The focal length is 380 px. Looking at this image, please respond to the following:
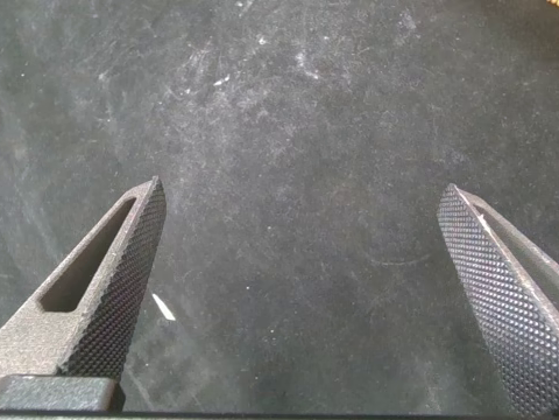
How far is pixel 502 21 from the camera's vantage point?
192 mm

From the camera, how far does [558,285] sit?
93 mm

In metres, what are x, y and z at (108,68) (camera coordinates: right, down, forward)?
(-0.127, -0.105, 0.279)

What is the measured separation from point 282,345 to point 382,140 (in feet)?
0.403

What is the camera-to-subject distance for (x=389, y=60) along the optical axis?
20.8cm

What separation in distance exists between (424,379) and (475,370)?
2.3 cm

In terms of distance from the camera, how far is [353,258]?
0.199m

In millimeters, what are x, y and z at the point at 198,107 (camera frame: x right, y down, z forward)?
(-53, -66, 246)

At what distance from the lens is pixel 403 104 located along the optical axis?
202mm

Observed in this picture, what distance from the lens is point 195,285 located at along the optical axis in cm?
22.7

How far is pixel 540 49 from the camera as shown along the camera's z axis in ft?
0.603

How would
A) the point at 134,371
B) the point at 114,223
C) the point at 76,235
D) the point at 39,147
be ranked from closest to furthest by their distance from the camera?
the point at 114,223 → the point at 134,371 → the point at 76,235 → the point at 39,147

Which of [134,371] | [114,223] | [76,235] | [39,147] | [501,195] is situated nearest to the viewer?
[114,223]

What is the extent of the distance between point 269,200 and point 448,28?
132 millimetres

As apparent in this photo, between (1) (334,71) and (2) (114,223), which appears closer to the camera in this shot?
(2) (114,223)

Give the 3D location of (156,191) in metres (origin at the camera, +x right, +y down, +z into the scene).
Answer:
(-0.042, -0.006, 0.129)

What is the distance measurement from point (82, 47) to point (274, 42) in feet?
0.536

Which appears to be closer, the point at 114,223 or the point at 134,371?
the point at 114,223

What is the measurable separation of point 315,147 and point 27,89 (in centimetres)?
25.3

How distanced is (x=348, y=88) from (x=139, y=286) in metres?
0.159

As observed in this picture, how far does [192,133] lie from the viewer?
0.801 feet

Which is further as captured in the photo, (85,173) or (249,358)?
(85,173)

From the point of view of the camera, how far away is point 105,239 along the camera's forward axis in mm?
106
